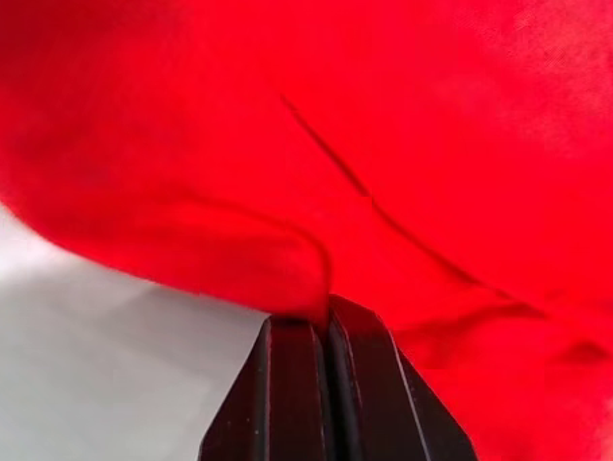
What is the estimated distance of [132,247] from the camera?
3.27 inches

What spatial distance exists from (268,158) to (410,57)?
36 millimetres

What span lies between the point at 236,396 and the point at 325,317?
0.063 ft

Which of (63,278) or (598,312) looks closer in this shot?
(63,278)

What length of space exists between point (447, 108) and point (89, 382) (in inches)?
3.35

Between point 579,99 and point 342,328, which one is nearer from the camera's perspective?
point 342,328

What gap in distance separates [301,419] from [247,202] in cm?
3.7

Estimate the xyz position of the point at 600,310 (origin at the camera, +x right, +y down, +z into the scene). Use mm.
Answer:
(71, 19, 128)

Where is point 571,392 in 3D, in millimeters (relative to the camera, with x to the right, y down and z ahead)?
(63, 39, 125)

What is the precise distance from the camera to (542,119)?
0.383 feet

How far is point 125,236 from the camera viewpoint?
82 millimetres

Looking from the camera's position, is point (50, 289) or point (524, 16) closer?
point (50, 289)

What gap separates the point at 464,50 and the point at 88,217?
78mm

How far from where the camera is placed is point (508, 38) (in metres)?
0.11

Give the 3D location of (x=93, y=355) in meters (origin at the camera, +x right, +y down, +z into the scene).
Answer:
(-0.036, 0.021, 0.086)

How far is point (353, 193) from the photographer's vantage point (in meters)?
0.10

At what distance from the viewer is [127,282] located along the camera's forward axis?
0.278 ft

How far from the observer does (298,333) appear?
0.07 m

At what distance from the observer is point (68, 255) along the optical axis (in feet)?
0.27

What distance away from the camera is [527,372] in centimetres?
12.2

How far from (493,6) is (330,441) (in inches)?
3.51
